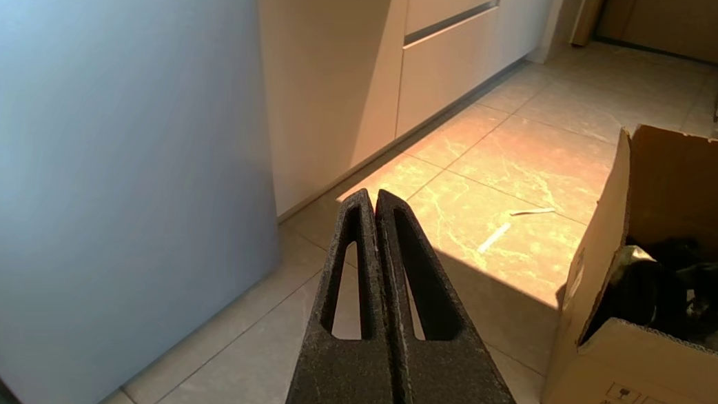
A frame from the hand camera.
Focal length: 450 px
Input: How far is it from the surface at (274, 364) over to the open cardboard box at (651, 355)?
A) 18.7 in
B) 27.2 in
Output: B
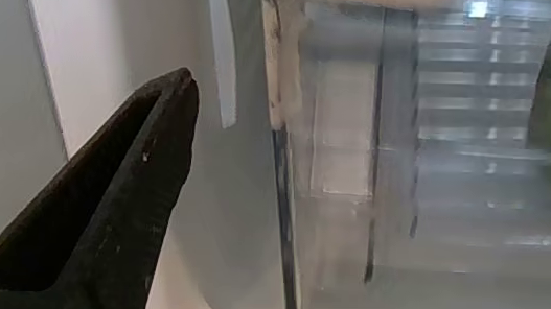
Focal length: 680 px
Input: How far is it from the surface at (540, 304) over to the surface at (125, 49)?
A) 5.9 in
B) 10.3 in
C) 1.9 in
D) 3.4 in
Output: A
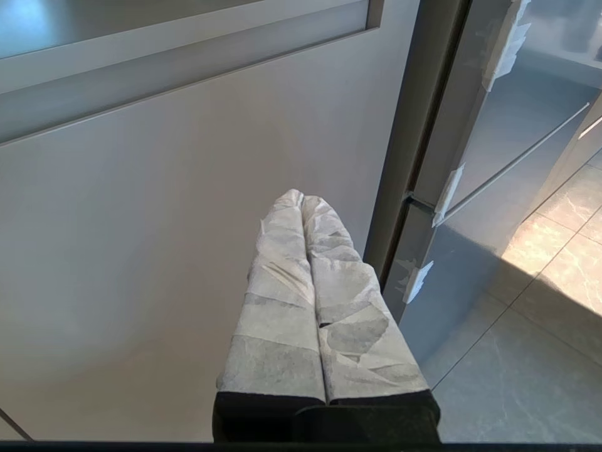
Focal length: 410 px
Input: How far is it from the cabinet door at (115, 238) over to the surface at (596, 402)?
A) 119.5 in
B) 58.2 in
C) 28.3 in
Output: B
